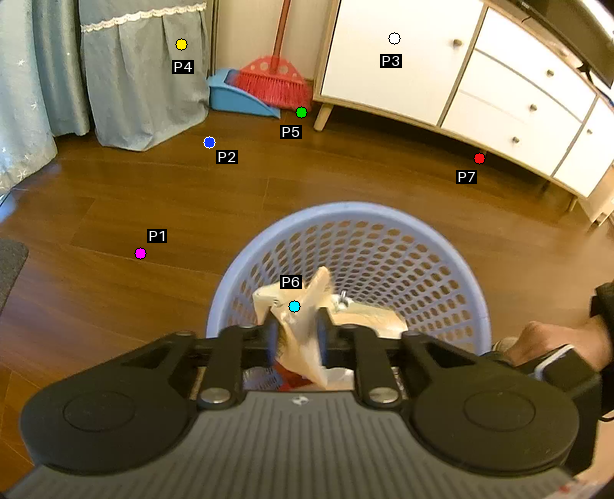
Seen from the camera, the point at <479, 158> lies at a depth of 36.0 inches.
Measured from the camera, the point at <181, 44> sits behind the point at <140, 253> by 3.0 inches.
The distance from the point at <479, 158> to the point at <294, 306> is 43.1 inches.
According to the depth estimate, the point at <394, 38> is 21.4 inches from the camera.
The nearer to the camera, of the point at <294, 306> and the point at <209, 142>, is the point at <294, 306>.
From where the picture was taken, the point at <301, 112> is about 35.4 inches away.
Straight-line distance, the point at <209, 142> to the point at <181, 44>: 11.2 inches.
